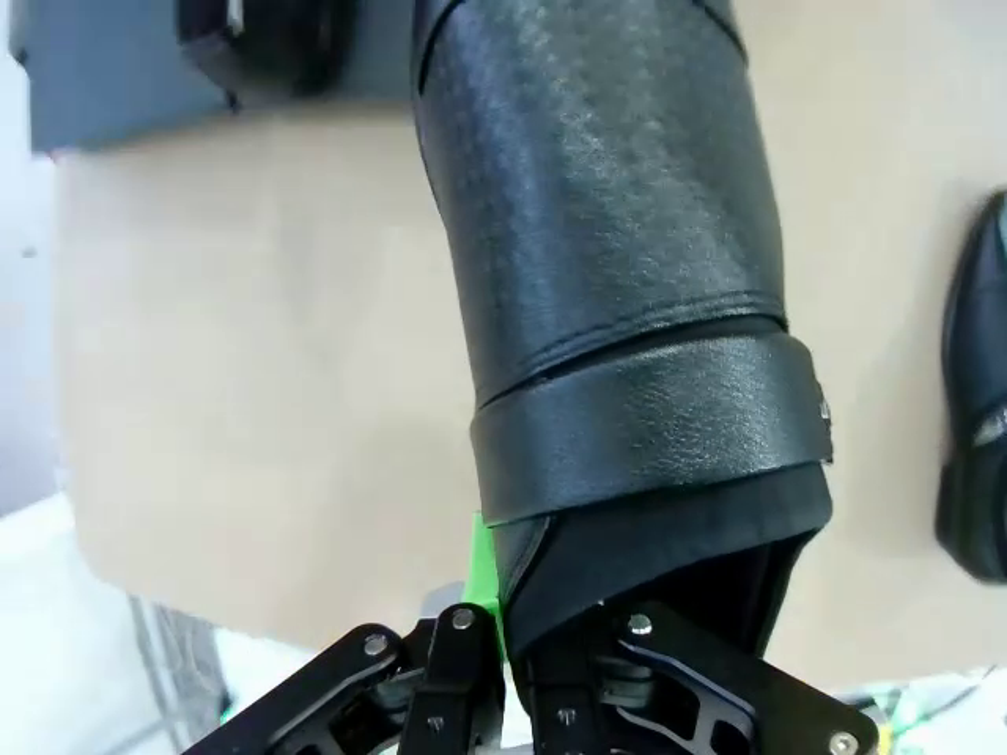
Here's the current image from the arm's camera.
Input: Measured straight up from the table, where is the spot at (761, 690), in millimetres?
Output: About 282mm
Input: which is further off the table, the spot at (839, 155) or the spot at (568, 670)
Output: The spot at (568, 670)
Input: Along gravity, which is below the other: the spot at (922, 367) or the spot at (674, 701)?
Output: The spot at (922, 367)
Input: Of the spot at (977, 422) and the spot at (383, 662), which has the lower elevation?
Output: The spot at (977, 422)
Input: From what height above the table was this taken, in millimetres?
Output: About 354mm
